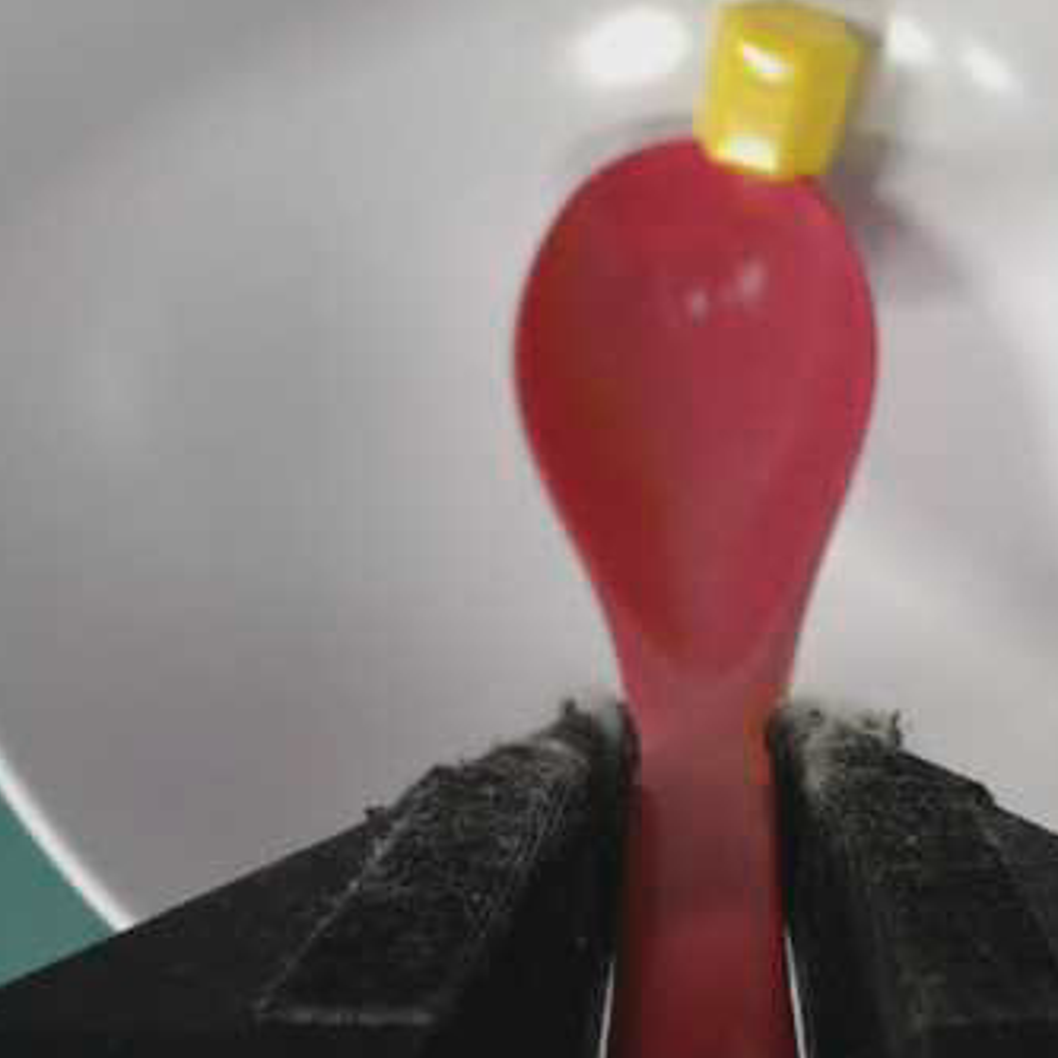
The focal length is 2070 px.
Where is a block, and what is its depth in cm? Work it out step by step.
Pixel: (776, 90)
Edges: (756, 176), (808, 2)
Size in the image = sqrt((808 - 756)**2 + (176 - 2)**2) = 182 px
Physical size ~ 1.8 cm
Distance = focal length * physical size / size in the image = 2070 * 1.8 / 182 = 20.5 cm
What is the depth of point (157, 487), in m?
0.223
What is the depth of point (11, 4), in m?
0.195
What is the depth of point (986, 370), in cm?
22.9
